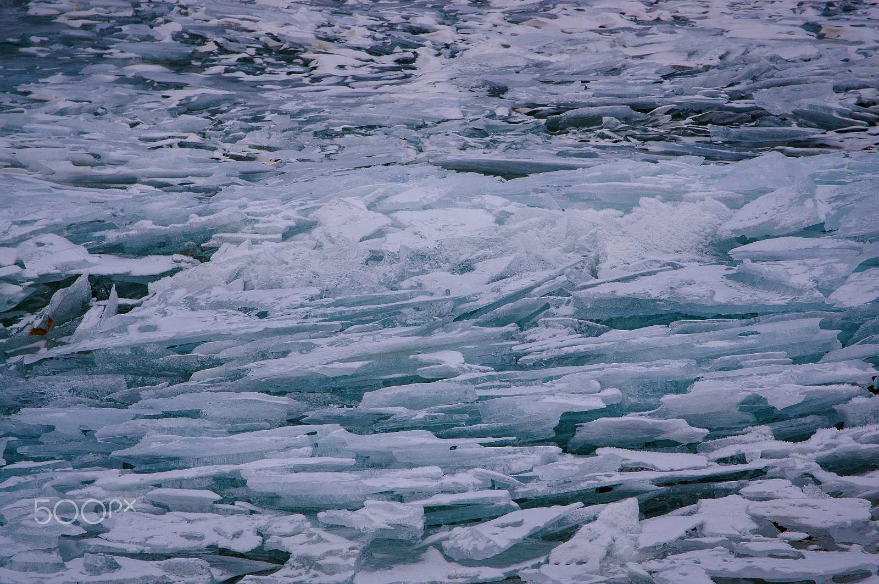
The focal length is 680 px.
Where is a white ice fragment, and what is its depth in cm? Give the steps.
Pixel: (500, 531)
Endpoints: (444, 550), (581, 505)
Apparent size = sqrt((581 - 444)**2 + (550 - 505)**2) = 144 px
Actual size ~ 40.0 cm
Depth = focal length * actual size / apparent size = 680 * 40.0 / 144 = 188.9 cm
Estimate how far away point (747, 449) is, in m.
2.10
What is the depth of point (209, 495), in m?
2.02
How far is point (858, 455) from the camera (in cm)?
206.7
